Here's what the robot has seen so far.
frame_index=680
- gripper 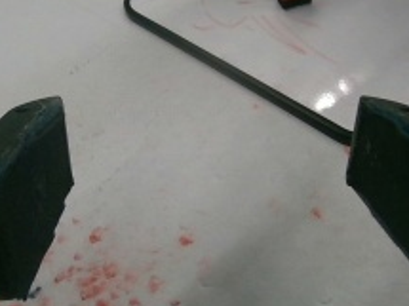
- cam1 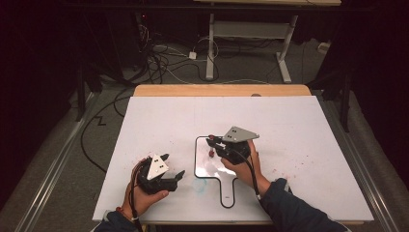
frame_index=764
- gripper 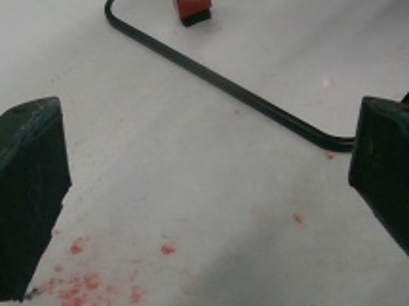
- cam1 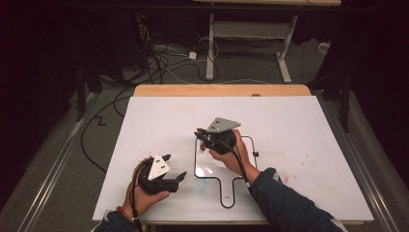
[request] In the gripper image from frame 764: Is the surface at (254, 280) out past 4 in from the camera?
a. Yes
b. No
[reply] a.
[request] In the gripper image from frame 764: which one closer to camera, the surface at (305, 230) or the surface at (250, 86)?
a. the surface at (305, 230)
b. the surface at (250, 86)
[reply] a.
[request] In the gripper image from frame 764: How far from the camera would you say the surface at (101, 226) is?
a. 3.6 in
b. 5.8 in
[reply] b.
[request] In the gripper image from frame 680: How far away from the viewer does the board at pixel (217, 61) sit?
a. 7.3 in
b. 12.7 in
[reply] a.
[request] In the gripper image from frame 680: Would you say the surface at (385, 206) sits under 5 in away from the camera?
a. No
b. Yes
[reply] b.
